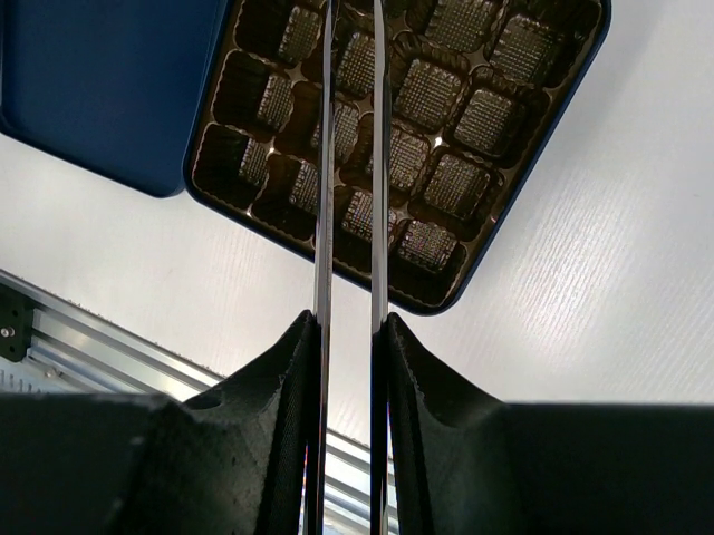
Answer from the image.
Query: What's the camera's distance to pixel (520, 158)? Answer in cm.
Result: 21.9 cm
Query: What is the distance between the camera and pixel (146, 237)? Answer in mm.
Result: 351 mm
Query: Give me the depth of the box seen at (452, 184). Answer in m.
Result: 0.276 m
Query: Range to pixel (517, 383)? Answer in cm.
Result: 30.3 cm
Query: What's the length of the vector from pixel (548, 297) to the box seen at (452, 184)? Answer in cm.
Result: 9.6 cm
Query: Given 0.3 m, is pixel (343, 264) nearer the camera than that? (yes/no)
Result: Yes
